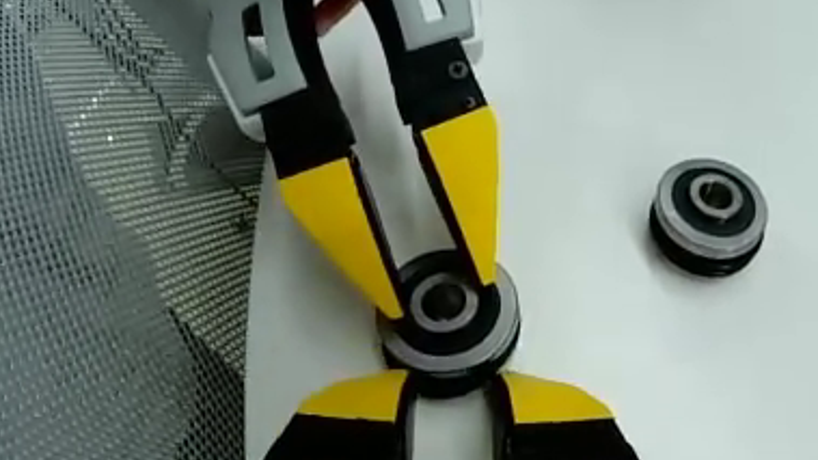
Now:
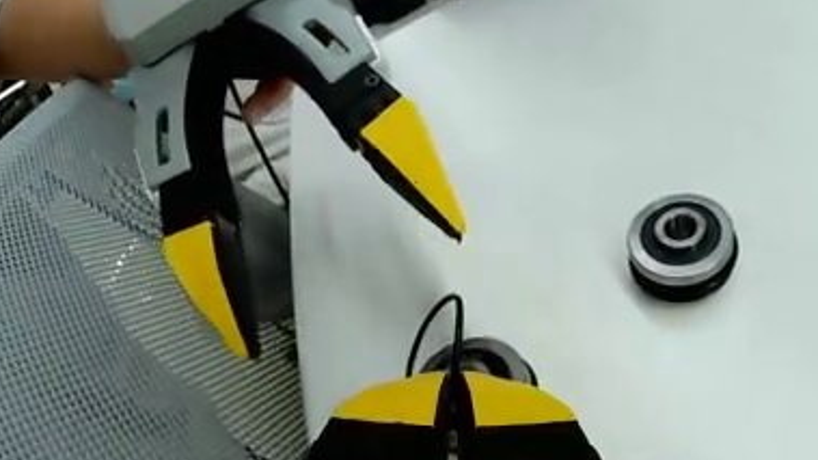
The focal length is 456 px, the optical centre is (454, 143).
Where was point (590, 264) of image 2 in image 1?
[605, 212]
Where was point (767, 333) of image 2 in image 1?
[772, 334]
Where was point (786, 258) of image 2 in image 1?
[803, 264]
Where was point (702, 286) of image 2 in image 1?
[724, 263]
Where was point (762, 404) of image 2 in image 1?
[755, 407]
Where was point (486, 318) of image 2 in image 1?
hidden
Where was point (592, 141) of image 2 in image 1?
[630, 83]
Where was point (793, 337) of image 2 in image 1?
[795, 346]
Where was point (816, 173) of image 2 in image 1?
out of view
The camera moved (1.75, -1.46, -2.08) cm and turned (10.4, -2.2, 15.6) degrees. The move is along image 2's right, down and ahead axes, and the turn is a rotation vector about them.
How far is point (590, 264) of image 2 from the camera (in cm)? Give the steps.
Match in image 1: (605, 212)
Lens distortion: small
With the camera's turn undone = (605, 212) rotated by (-10.4, 2.2, -15.6) degrees = (656, 252)
Disparity in x = 656 - 590 = 66 px
Pixels from centre = 656 - 454 = 202 px
Depth = (focal length * move right - pixels from centre * move ahead) / disparity = (456 * 1.75 - 202 * (-2.08)) / 66 = (798 - (-420.16)) / 66 = 1218.16 / 66 = 18.5 cm
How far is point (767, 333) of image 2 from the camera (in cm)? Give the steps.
Match in image 1: (772, 334)
Lens distortion: too large to triangulate
Estimated depth ≈ 12.1 cm
